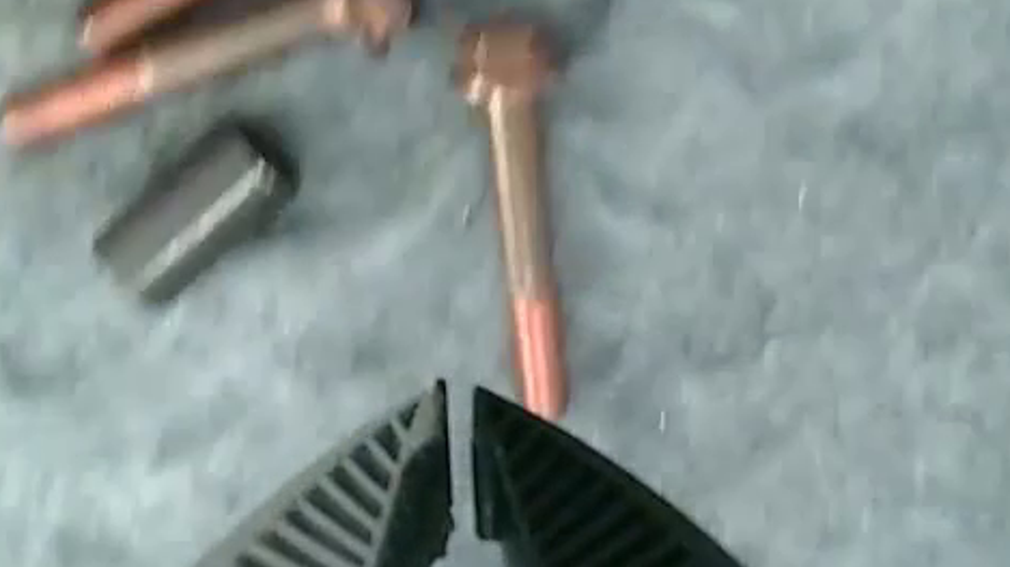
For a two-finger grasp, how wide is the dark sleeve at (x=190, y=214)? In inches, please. 0.7 inches
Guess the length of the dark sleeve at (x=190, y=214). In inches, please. 1.6 inches
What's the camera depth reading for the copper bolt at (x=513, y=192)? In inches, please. 6.7 inches
